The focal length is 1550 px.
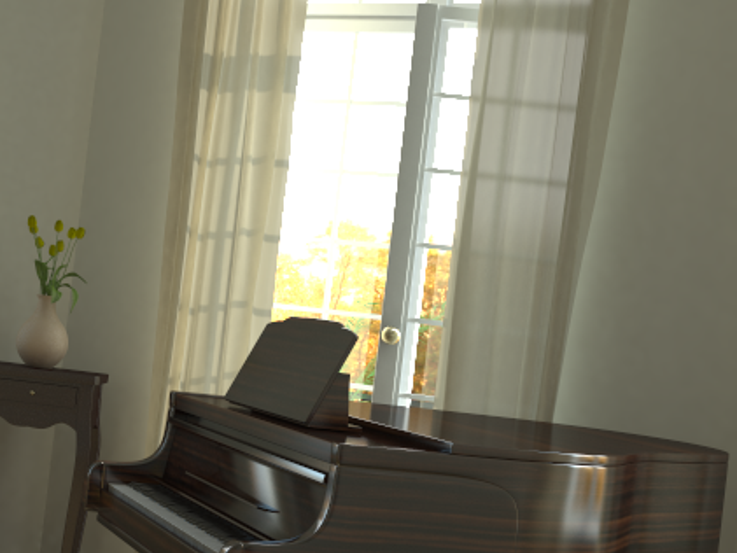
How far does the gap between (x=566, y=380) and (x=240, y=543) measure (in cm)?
243

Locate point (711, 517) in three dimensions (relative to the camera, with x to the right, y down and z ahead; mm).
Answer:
(982, 696, 4623)

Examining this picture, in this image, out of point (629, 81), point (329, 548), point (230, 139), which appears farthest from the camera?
point (230, 139)

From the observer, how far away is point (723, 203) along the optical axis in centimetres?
554

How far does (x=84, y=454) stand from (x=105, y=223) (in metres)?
1.05

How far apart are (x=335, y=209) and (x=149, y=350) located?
38.0 inches

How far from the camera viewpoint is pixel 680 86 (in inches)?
222

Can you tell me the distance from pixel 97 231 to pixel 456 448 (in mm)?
3191

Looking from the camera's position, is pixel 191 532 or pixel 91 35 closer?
pixel 191 532

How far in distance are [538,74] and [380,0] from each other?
41.2 inches

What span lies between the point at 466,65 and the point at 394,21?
0.50 meters

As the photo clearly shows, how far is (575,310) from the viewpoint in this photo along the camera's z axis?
5710mm

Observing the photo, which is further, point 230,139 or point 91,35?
point 91,35

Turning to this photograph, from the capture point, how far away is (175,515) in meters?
4.29

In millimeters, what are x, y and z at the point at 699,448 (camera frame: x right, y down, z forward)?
(987, 520, 4822)

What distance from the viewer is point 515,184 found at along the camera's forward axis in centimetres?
565

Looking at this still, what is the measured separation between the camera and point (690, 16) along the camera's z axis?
5.63 metres

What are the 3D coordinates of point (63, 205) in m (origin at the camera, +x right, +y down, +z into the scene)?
(-1.30, -0.30, 6.53)

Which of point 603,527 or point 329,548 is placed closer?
point 329,548

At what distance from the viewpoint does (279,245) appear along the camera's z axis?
598 centimetres

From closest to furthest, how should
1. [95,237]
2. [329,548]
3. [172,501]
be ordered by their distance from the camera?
[329,548] < [172,501] < [95,237]

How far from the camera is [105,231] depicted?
650cm

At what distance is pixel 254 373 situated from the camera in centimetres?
452
